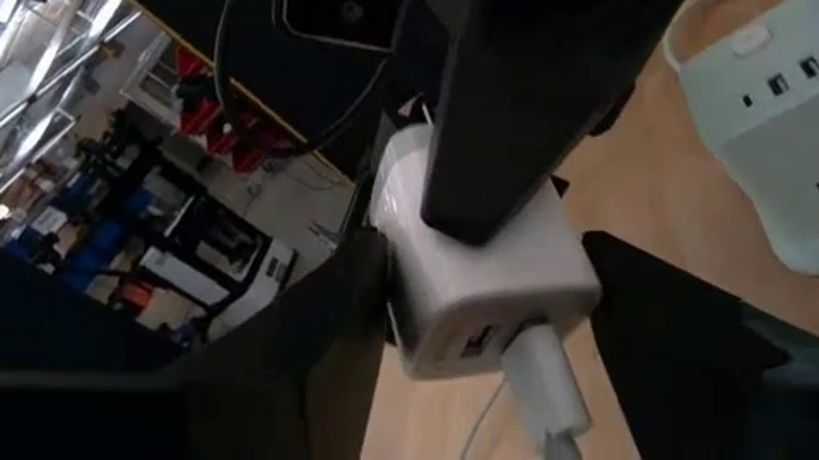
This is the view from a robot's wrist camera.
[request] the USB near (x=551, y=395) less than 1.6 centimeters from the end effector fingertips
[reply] no
